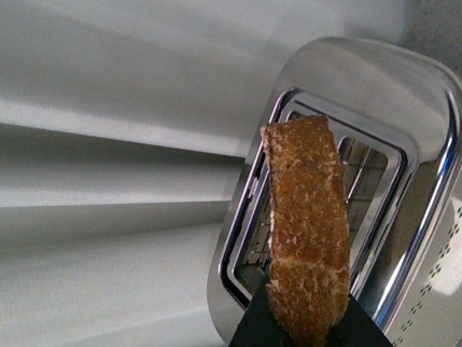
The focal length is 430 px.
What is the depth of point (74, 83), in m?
0.317
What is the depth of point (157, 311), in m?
0.414
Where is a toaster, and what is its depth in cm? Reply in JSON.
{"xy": [447, 162], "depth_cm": 22.2}
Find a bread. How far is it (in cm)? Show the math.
Location: (308, 286)
Edges: (271, 242), (348, 239)
Span in pixels = sqrt((348 - 271)**2 + (242 - 239)**2) = 77 px
Actual span ~ 1.4 cm
Distance from the camera = focal length * actual span / span in pixels = 430 * 1.4 / 77 = 7.8 cm
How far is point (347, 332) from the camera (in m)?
0.073
